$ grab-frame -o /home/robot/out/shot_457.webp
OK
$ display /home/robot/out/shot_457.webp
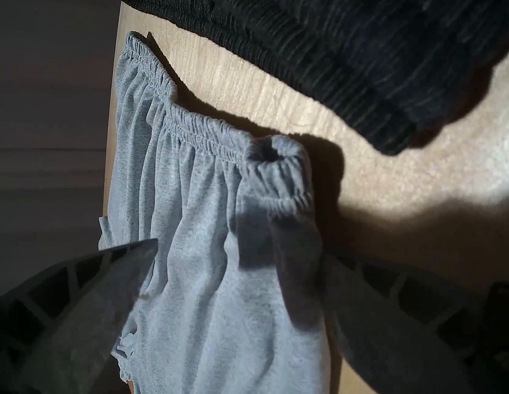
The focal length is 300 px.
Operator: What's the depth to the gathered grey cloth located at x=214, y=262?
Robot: 161 mm
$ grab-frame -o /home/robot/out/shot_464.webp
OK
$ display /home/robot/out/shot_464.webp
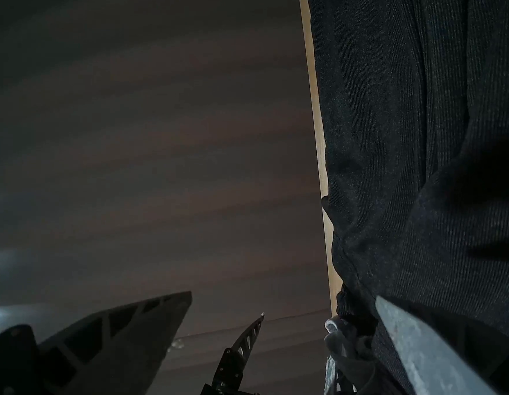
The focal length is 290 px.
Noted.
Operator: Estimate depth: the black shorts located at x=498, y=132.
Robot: 91 mm
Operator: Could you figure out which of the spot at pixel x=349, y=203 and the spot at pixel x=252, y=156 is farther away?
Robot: The spot at pixel x=252, y=156
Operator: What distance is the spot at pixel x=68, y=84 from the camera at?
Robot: 836 mm
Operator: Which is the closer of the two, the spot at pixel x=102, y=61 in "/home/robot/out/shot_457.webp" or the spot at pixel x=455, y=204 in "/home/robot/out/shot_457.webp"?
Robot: The spot at pixel x=455, y=204 in "/home/robot/out/shot_457.webp"
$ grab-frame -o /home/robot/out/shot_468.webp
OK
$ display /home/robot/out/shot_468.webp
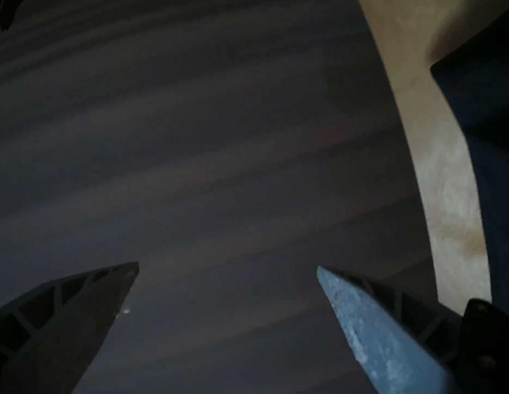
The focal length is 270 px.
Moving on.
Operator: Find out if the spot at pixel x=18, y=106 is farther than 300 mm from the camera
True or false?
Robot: True
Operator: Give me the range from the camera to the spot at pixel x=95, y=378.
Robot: 655 mm
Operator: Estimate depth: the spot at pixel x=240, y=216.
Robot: 727 mm
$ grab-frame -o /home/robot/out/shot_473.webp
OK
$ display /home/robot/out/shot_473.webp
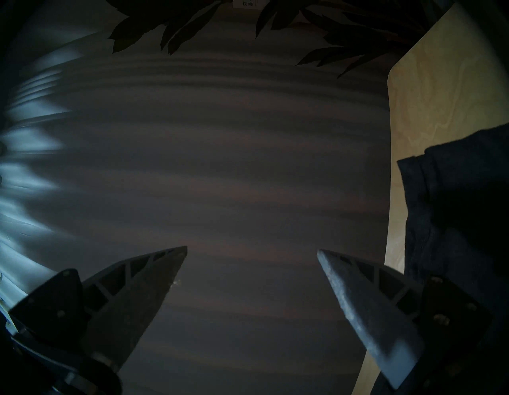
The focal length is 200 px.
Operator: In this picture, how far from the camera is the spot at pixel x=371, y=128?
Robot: 766 mm
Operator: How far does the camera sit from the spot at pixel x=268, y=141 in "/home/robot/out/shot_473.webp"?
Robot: 760 mm
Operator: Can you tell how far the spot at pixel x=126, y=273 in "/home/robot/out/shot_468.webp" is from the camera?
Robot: 92 mm
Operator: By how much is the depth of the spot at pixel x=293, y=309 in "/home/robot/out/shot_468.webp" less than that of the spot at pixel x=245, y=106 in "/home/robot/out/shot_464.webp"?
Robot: 129 mm
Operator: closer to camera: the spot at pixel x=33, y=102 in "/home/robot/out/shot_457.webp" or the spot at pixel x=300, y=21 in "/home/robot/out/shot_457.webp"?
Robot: The spot at pixel x=300, y=21 in "/home/robot/out/shot_457.webp"
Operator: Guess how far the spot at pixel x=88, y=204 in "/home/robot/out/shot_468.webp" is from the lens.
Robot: 638 mm
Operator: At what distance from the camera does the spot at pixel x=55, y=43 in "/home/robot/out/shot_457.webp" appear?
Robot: 710 mm
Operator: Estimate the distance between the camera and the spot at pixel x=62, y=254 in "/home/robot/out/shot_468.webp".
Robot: 624 mm
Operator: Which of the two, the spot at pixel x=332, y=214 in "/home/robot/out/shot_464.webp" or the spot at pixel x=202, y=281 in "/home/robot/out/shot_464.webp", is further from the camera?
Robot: The spot at pixel x=202, y=281 in "/home/robot/out/shot_464.webp"
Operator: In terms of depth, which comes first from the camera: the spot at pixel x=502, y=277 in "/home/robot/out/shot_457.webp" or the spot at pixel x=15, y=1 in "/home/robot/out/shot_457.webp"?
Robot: The spot at pixel x=502, y=277 in "/home/robot/out/shot_457.webp"
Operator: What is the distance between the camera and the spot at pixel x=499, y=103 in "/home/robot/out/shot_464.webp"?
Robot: 87 mm
